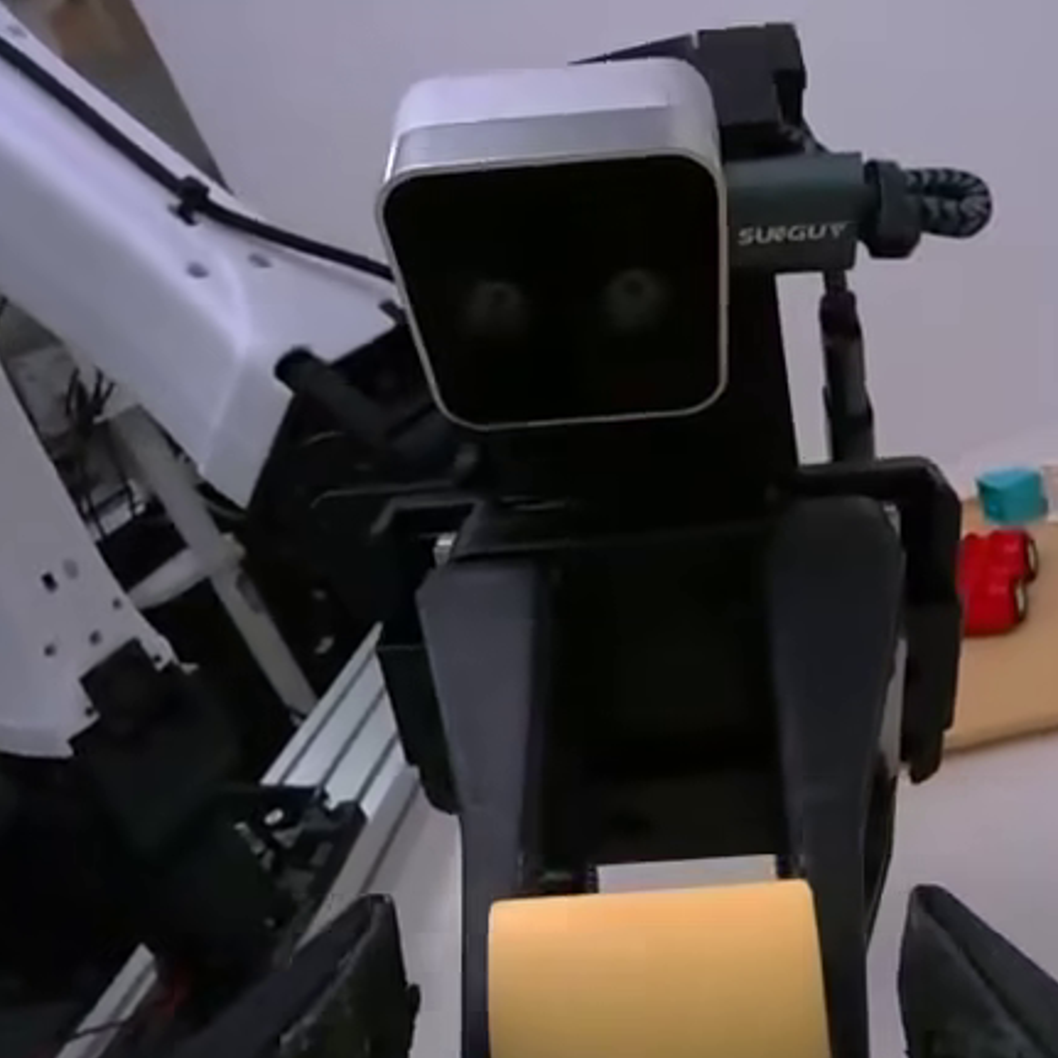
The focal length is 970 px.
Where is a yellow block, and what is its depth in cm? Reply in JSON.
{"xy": [659, 1039], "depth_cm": 8.8}
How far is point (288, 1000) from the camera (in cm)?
7.0
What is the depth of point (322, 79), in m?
0.707
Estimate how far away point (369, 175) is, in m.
0.736
